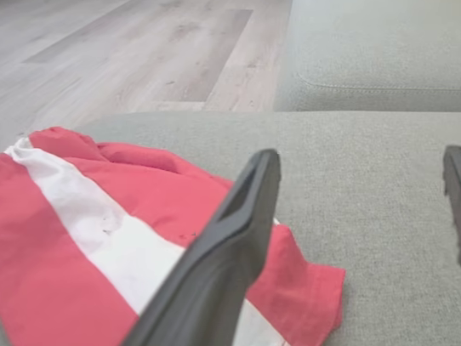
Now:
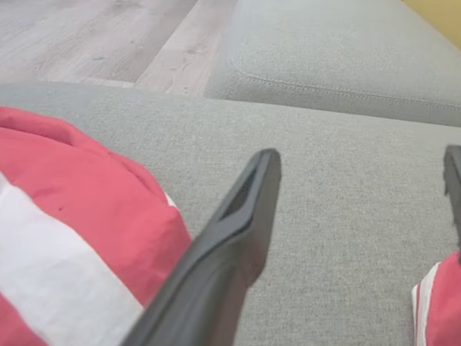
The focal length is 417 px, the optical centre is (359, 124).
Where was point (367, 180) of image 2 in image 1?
hidden
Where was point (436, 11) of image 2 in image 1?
out of view
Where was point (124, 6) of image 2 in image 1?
[185, 30]
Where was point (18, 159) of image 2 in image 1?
[132, 191]
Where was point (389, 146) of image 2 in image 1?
out of view
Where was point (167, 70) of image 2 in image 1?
[232, 87]
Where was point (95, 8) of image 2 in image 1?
[160, 36]
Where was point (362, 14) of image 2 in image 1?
[416, 8]
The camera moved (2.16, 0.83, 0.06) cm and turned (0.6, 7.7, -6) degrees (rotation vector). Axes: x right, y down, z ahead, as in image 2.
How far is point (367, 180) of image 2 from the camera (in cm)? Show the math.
Same point in image 1: hidden, so can't triangulate
Depth: about 36.2 cm
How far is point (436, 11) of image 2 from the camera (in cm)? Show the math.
Same point in image 1: out of view, so can't triangulate
Depth: about 132.3 cm
